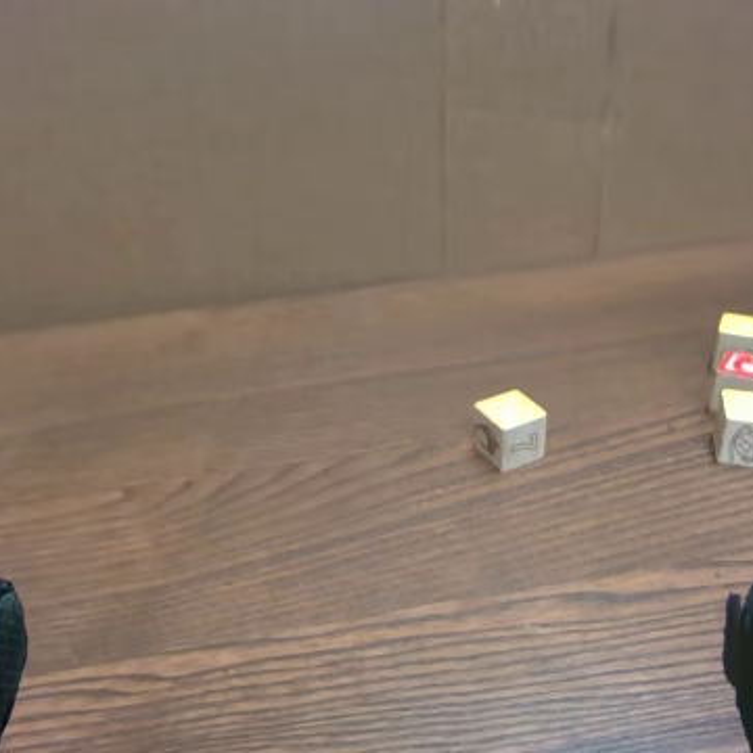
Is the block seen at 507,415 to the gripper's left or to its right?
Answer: right
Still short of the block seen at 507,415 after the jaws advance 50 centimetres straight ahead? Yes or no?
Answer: No
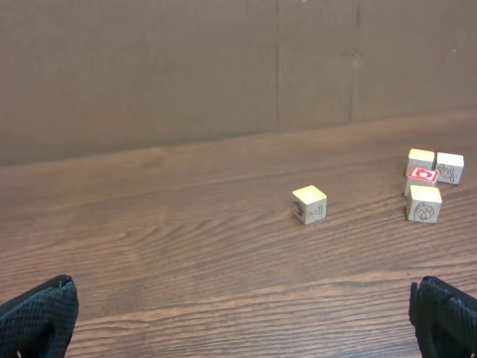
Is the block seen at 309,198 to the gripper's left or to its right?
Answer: right
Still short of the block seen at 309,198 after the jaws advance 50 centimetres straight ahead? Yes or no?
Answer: No
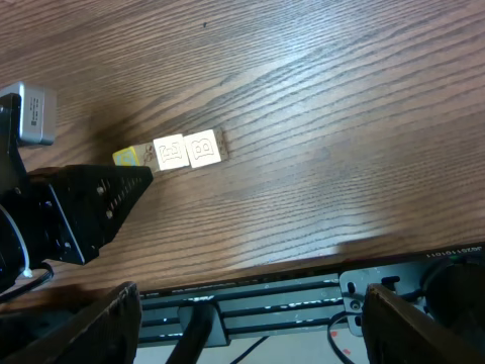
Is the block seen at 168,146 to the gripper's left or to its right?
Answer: left
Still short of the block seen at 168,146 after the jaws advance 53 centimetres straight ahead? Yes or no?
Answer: No
